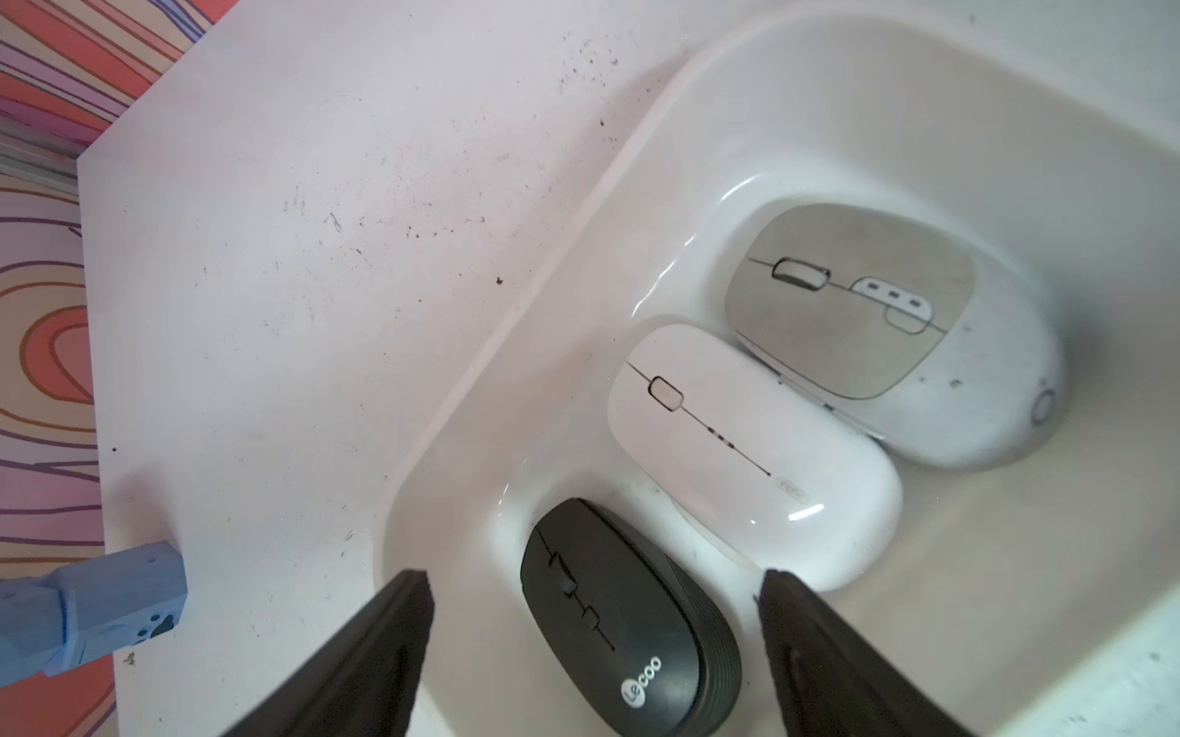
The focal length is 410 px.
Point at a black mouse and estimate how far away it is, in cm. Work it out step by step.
Location: (637, 633)
Opposite edges: (568, 674), (688, 574)
Size in the image = √((688 − 568)² + (674 − 574)²) = 156 px
Physical size ≈ 6.0 cm
Depth = focal length × physical size ÷ size in the image = 410 × 6.0 ÷ 156 = 15.8 cm
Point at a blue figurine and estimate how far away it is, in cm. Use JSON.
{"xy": [104, 602], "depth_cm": 26.0}
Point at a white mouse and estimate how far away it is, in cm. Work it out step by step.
Location: (784, 482)
Opposite edges: (704, 527), (796, 394)
Size in the image = √((796 − 704)² + (527 − 394)²) = 162 px
Physical size ≈ 5.4 cm
Depth = focal length × physical size ÷ size in the image = 410 × 5.4 ÷ 162 = 13.7 cm
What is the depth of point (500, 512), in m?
0.211
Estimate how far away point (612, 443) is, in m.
0.191
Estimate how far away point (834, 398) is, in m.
0.130
